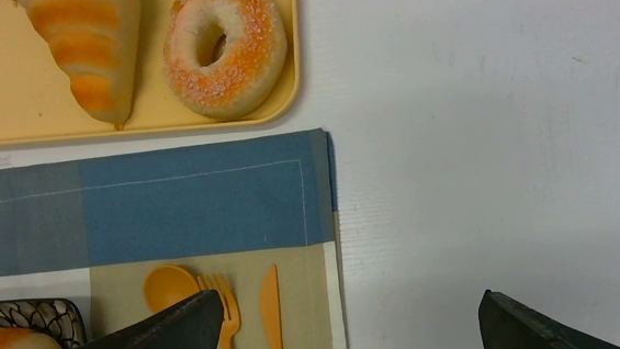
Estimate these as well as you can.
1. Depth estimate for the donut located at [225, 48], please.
Approx. 28.3 centimeters
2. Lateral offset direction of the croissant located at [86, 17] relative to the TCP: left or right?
Left
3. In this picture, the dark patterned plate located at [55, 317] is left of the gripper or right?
Left
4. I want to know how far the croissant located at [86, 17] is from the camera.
Approx. 27.6 centimeters
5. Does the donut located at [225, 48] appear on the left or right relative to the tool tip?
Left
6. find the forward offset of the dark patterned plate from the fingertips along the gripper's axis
Approx. 7.0 centimeters
